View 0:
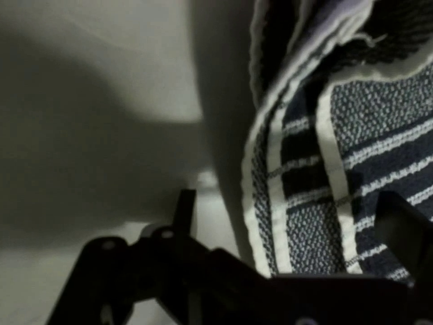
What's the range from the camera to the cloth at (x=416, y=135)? 0.167 metres
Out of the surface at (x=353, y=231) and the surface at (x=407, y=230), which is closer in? the surface at (x=407, y=230)
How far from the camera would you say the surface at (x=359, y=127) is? 0.156 metres
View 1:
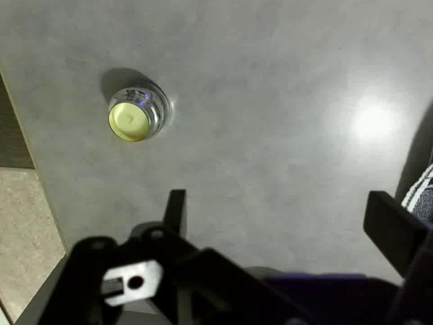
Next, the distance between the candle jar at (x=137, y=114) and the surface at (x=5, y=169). 1.503 metres
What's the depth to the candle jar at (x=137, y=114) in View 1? 0.463 metres
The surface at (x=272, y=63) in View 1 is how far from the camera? 0.442 metres
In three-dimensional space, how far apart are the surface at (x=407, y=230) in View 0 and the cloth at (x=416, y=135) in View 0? 0.060 metres
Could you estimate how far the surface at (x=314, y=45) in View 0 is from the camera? 0.117 metres
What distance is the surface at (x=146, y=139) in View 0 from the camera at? 0.150 metres
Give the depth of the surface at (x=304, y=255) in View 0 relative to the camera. 0.175 metres
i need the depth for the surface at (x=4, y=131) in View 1 1.526 metres
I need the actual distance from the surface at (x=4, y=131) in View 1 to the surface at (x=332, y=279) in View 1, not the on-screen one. 1.758 metres
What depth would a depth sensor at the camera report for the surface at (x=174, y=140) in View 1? 0.529 metres
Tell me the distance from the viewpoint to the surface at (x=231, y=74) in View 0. 0.156 metres
